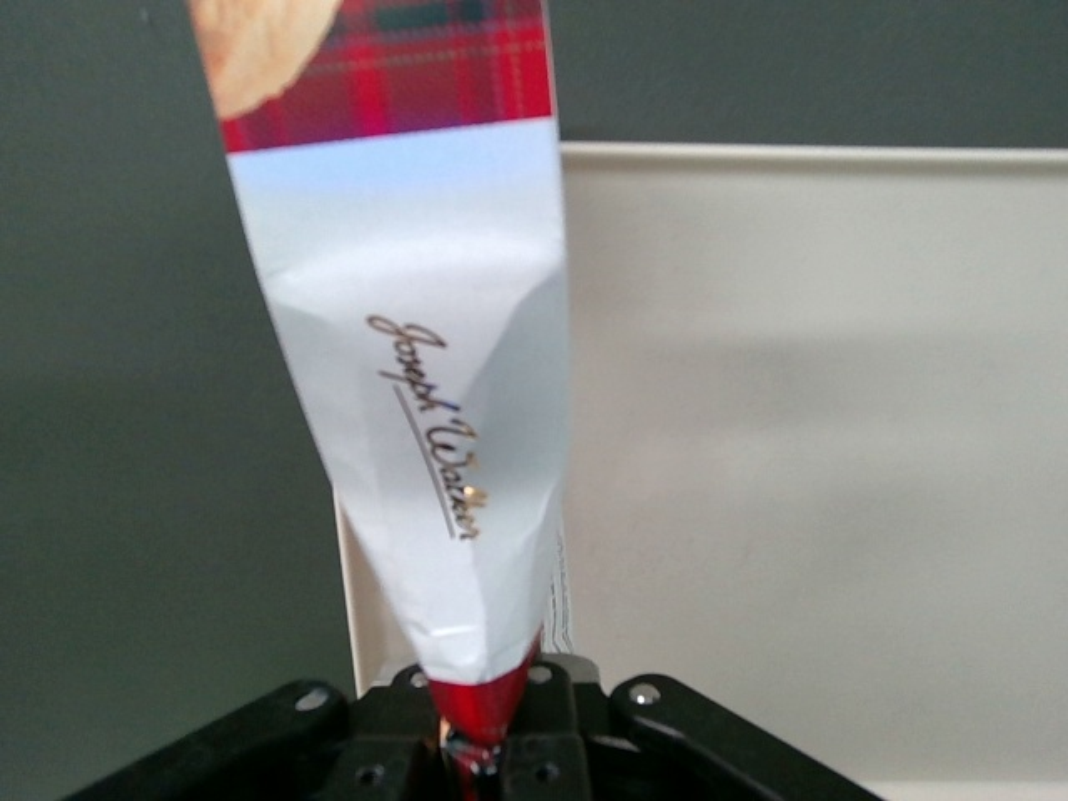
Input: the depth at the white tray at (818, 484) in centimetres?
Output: 24.2
